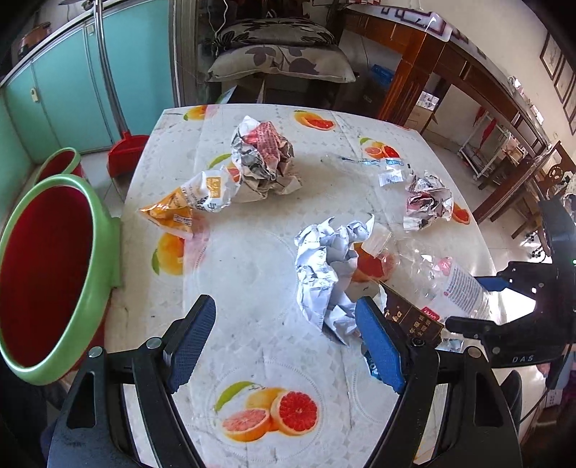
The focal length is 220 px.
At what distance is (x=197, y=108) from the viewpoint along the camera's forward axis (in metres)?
0.30

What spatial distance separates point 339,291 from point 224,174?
13.4 centimetres

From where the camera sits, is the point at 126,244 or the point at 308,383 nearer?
the point at 308,383

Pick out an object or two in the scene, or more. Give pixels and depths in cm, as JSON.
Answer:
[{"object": "crumpled white paper", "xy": [327, 266], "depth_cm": 13.9}, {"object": "table", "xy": [251, 281], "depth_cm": 18.5}, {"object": "cushioned chair", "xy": [281, 61], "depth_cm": 55.3}, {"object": "red dustpan", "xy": [126, 151], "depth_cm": 61.8}]

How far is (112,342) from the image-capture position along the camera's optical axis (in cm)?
13.1

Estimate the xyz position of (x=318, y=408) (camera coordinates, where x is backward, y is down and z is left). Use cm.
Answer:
(-13.7, 13.8, -2.8)

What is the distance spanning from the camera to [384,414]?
0.14 meters

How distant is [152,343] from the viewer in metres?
0.07

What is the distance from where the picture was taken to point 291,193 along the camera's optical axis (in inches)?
9.44

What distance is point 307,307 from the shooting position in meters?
0.15

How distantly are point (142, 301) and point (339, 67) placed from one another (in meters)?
0.81

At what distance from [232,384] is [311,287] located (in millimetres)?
99

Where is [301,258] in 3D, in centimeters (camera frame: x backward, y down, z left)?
(-15.2, 1.5, -1.2)

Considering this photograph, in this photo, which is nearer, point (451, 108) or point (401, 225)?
point (401, 225)

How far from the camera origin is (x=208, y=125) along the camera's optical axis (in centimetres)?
28.1

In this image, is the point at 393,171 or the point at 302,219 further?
the point at 393,171

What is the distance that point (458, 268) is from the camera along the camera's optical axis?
16.4 cm

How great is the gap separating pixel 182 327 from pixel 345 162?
279 millimetres
